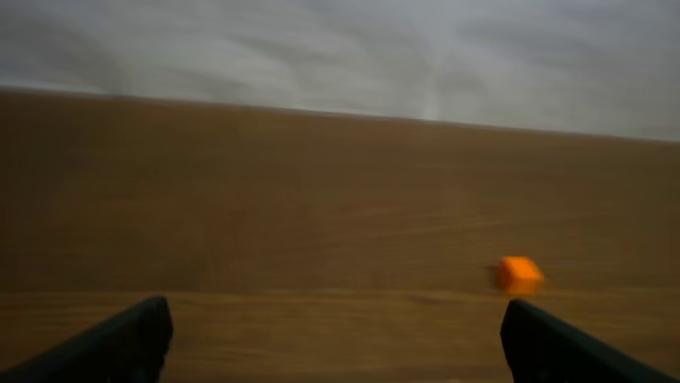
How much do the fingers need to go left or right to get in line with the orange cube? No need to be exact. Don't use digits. right: seven inches
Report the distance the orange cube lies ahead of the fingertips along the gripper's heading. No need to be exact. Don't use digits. eight inches
